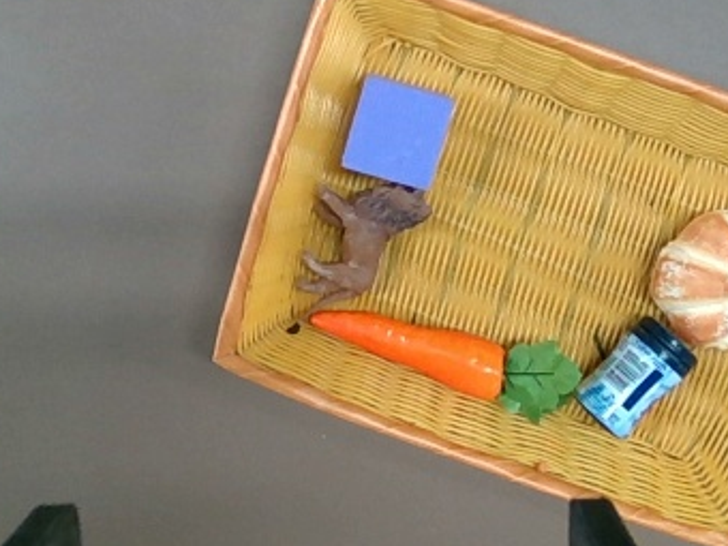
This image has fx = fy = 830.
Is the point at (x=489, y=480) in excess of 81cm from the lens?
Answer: No
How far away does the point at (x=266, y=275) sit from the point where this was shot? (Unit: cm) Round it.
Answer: Approximately 56cm
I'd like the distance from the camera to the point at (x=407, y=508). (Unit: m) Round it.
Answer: Approximately 0.63m
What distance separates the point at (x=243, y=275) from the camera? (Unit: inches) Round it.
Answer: Approximately 21in
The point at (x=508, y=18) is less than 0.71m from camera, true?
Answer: Yes
